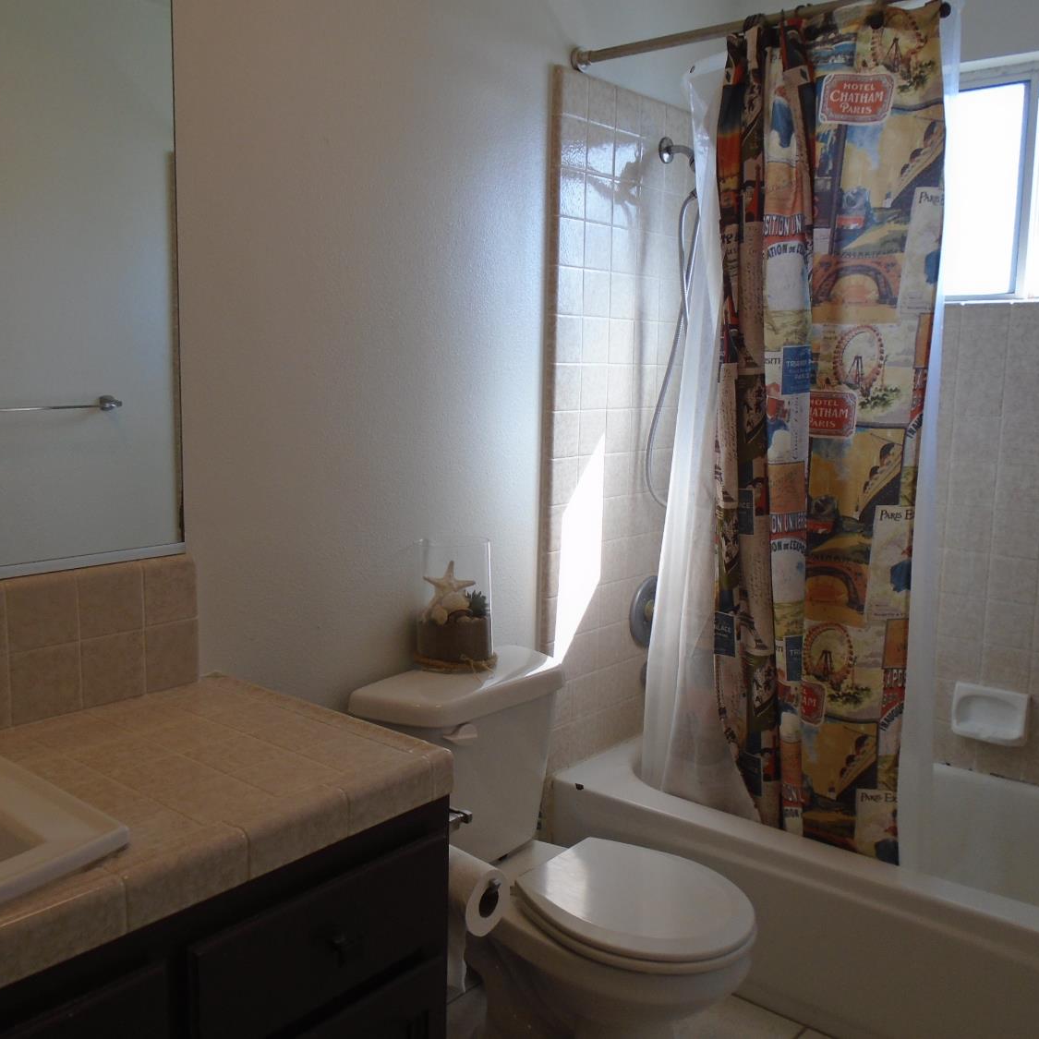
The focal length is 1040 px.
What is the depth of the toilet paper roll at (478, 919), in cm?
155.6
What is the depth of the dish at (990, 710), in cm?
255.4
